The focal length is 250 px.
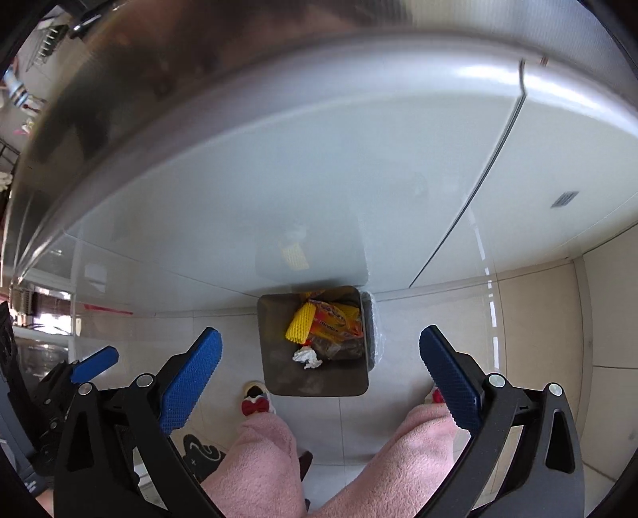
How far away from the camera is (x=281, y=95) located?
0.260 feet

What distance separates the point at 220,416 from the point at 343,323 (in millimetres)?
701

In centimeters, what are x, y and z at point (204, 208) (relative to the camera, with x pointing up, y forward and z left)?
(3.8, 15.8, 8.1)

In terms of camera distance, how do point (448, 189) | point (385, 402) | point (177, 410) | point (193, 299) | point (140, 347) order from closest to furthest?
1. point (177, 410)
2. point (448, 189)
3. point (193, 299)
4. point (385, 402)
5. point (140, 347)

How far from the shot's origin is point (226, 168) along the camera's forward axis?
0.394 feet

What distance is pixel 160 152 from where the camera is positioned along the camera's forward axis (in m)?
0.097

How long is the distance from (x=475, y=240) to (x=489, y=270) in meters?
0.402

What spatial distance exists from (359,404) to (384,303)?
337 mm

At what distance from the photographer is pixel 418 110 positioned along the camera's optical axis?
3.47 inches

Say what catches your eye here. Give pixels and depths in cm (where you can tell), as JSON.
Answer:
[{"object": "crumpled white tissue", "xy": [307, 357], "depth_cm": 50.0}, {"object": "orange snack wrapper", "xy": [339, 323], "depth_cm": 51.5}, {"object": "yellow foam net", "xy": [301, 323]}]

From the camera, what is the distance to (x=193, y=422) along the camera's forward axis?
794 mm

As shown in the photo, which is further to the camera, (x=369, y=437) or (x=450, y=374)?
(x=369, y=437)

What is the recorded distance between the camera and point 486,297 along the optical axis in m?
0.661

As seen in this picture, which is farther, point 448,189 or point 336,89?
point 448,189

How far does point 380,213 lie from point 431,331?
0.399 feet

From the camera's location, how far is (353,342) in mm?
506

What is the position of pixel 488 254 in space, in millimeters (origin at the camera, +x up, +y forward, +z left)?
(14, 380, -319)

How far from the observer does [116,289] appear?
415mm
